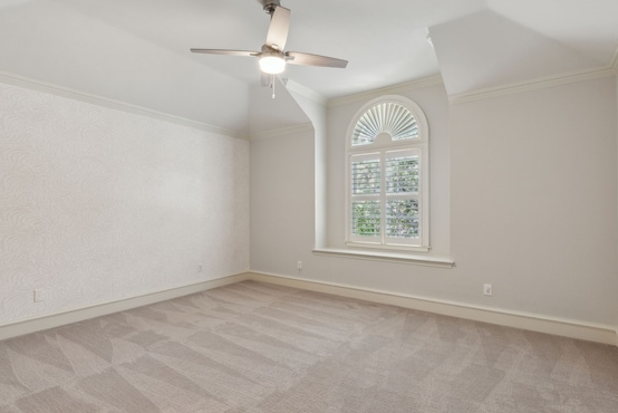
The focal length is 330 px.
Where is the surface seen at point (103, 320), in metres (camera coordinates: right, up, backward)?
(-2.28, -1.26, -3.55)

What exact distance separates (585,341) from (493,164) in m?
1.84

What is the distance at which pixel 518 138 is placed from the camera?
3437 mm

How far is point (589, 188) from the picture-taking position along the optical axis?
10.2 feet

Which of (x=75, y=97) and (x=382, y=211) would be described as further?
(x=382, y=211)

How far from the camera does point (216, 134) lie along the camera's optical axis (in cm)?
512

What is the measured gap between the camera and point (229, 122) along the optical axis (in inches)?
200

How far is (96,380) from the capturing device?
2.33 metres

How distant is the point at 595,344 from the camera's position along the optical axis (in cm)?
304

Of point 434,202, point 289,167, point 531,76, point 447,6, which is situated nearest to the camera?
point 447,6

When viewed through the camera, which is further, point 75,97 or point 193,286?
point 193,286

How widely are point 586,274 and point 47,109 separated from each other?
18.2 feet

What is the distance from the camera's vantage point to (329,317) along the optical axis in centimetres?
373

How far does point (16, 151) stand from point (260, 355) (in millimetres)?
3034

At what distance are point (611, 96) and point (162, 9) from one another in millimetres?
4056

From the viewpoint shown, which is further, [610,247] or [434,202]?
[434,202]

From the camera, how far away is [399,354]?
111 inches

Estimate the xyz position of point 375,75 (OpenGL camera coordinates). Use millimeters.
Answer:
(833, 1650, -4151)

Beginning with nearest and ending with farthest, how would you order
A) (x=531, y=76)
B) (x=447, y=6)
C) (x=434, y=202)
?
(x=447, y=6) < (x=531, y=76) < (x=434, y=202)

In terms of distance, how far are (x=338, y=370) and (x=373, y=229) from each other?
2488 millimetres

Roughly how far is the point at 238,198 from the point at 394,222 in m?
2.57

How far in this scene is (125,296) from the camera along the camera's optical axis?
3.96 m

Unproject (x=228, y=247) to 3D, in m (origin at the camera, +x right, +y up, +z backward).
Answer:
(-1.32, -0.67, -5.31)
